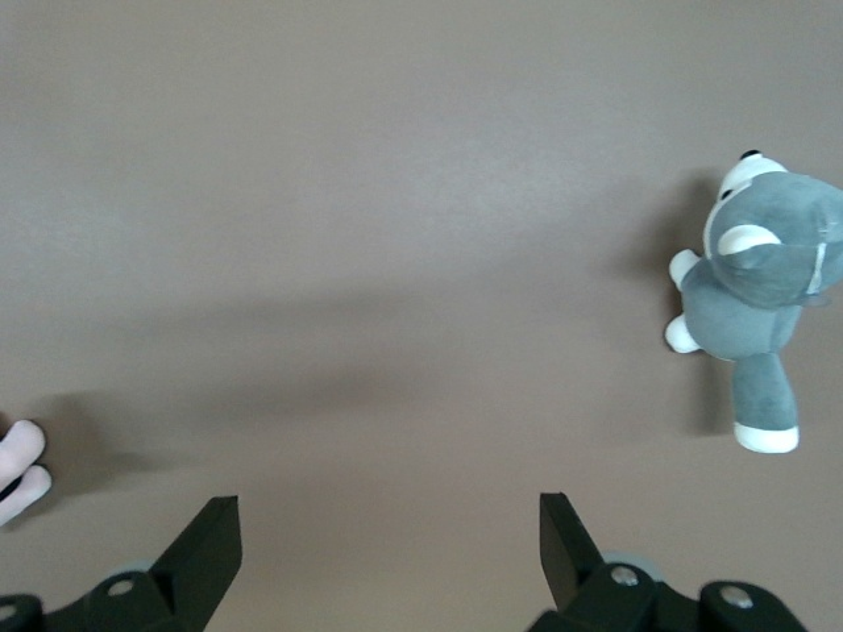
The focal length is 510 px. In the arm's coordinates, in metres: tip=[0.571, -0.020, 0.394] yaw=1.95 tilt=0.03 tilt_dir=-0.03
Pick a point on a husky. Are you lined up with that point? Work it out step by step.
Husky: pixel (759, 296)
Going straight down, the gripper lands at: (415, 320)
Offset right in the image ≈ 0.295 m
Offset up in the image ≈ 0.035 m
Image right, in the arm's axes = (cos(yaw), sin(yaw)) = (cos(1.95), sin(1.95)) = (-0.370, 0.929)
Image up, in the arm's axes = (-sin(yaw), cos(yaw)) = (-0.929, -0.370)
Move = offset right × image right + offset up × image up = 0.295 × (-0.370, 0.929) + 0.035 × (-0.929, -0.370) = (-0.142, 0.261) m
New position = tip + move = (0.571, -0.020) + (-0.142, 0.261) = (0.429, 0.241) m
Length of the move = √((-0.142)² + 0.261²) = 0.297 m
Lined up (within 0.02 m)? 0.297 ≥ 0.02, so no
